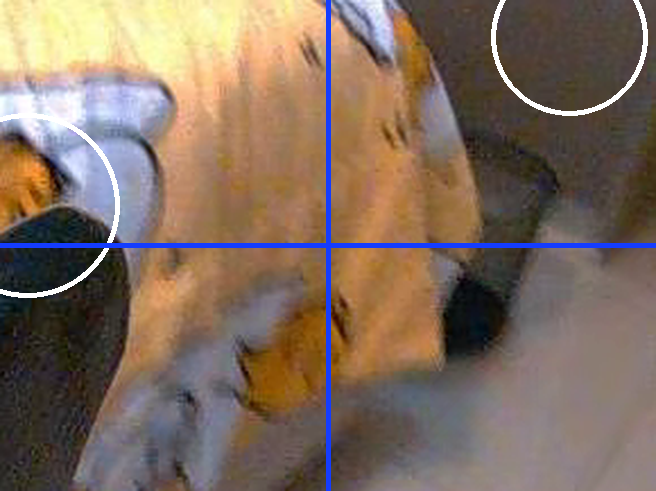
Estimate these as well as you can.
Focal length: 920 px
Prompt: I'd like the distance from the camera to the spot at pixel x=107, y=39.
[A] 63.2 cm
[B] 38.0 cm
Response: [A]

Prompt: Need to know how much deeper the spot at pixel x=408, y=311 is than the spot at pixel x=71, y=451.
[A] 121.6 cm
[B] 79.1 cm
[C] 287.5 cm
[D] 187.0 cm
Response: [B]

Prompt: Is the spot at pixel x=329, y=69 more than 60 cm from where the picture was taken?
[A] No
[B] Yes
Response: [B]

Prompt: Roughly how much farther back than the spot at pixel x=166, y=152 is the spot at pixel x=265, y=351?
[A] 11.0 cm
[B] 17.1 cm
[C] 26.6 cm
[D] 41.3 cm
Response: [B]

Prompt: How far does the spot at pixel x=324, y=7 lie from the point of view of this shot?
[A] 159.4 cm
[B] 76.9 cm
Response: [B]

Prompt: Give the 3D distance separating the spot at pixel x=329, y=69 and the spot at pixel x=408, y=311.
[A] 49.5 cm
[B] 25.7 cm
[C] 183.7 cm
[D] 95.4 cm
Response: [B]

